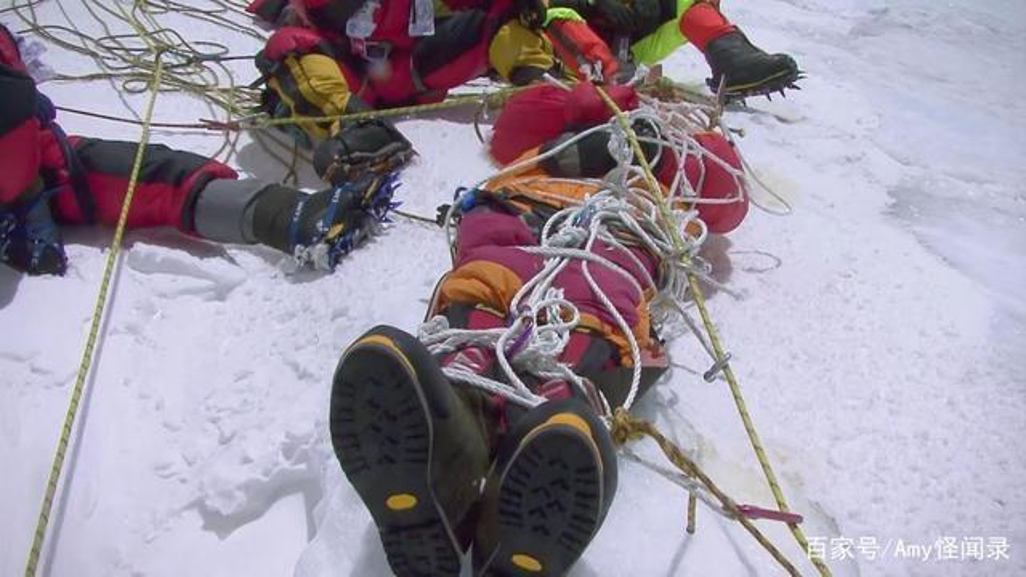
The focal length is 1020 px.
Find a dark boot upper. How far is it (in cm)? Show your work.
Location: (747, 66)
Edge pixels: (706, 55), (795, 79)
Size in pixels = sqrt((795 - 706)**2 + (79 - 55)**2) = 92 px
Real size ~ 25.9 cm
Depth = focal length * real size / size in pixels = 1020 * 25.9 / 92 = 287.2 cm
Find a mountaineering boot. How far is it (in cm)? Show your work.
Location: (294, 217)
Edge pixels: (183, 217), (385, 217)
Size in pixels = 385 - 183 = 202 px
Real size ~ 41.4 cm
Depth = focal length * real size / size in pixels = 1020 * 41.4 / 202 = 209.0 cm
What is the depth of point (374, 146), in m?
2.395
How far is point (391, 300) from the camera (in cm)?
198.6
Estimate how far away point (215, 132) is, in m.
2.595
